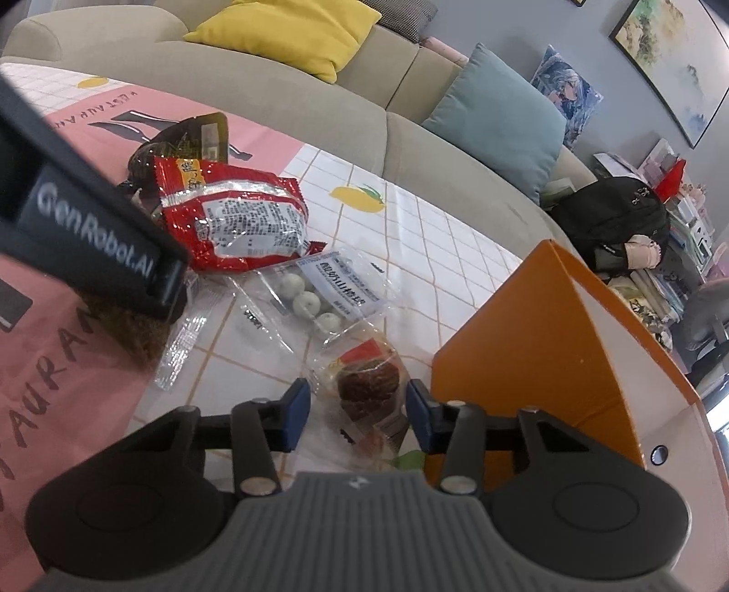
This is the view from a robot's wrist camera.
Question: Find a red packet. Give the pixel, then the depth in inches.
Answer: (237, 218), 7.2 inches

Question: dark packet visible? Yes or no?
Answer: yes

